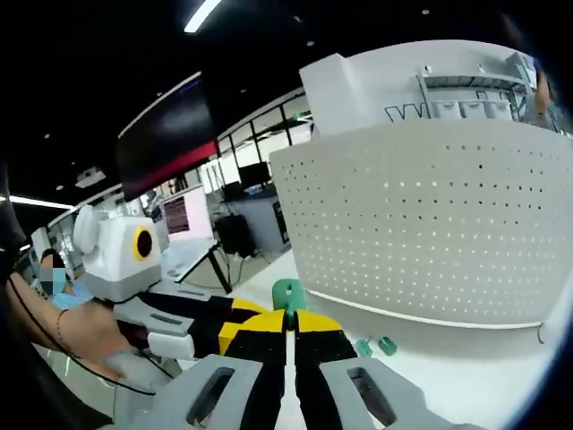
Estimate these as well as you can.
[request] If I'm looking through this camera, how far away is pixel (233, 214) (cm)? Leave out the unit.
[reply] 285.2
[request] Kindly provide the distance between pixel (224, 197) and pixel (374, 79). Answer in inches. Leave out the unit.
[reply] 118.1
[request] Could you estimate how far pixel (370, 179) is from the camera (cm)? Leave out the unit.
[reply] 27.6
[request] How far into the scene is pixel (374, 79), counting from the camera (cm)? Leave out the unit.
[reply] 188.7
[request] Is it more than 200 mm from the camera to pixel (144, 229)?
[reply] No.
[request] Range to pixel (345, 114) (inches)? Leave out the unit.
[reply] 88.4
